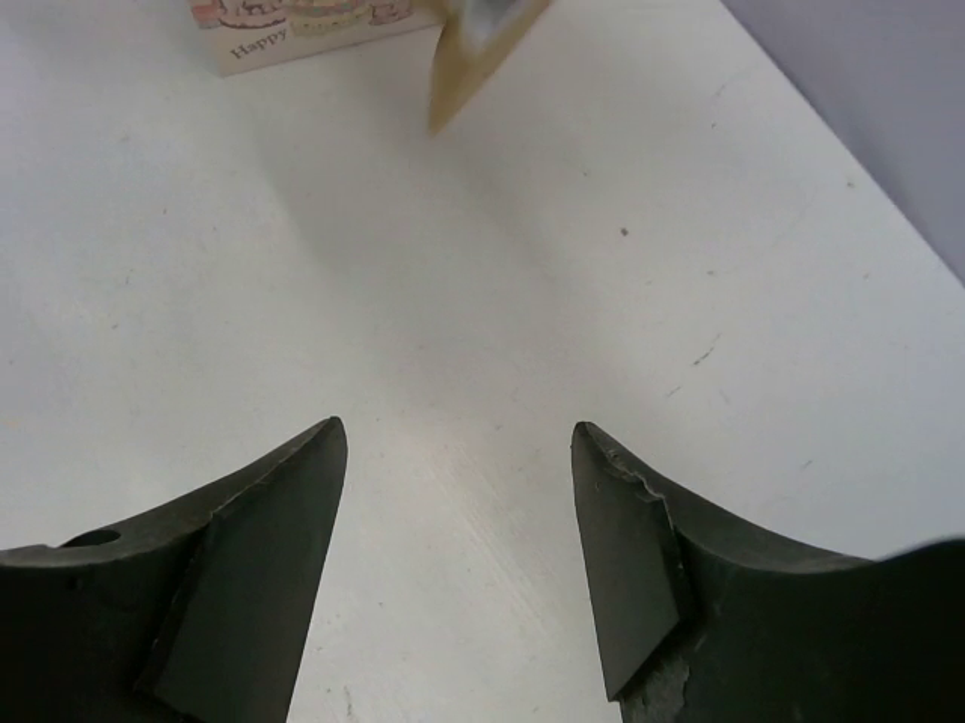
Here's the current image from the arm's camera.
the paper bag near (302, 30) depth along approach from the jaw tips: 0.396 meters
the paper bag near (302, 30) lateral side relative to the gripper: Left
